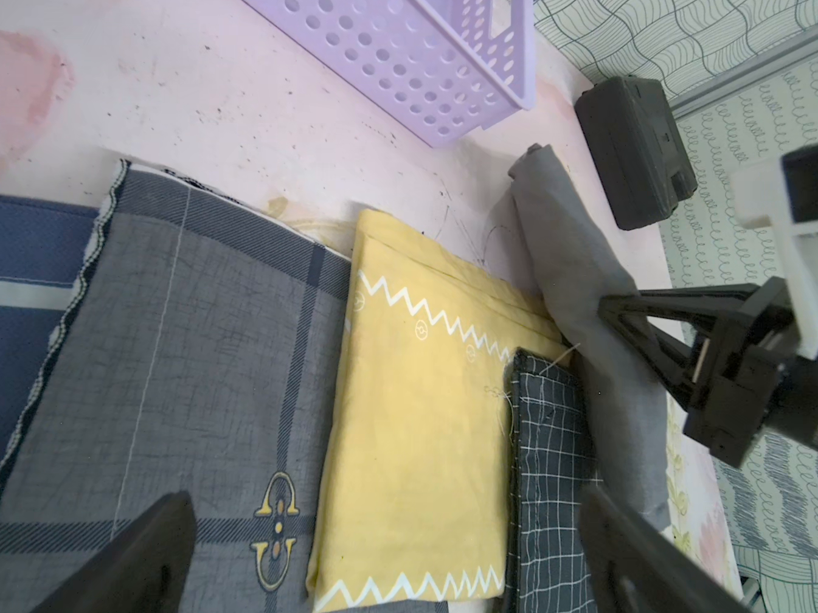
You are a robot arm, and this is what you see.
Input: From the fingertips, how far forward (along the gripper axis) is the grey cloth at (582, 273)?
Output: Something like 22.0cm.
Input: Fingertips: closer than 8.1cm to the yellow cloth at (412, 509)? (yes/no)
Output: no
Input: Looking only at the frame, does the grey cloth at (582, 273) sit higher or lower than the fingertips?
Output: The grey cloth at (582, 273) is higher in the frame.
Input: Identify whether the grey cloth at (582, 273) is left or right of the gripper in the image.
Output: Right, no doubt.
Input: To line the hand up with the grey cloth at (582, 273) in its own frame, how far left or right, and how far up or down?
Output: Go 14.9cm right and 4.7cm down.
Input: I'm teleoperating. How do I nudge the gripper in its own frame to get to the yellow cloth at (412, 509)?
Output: You'd move 1.3cm right, 10.9cm down and 8.0cm forward.
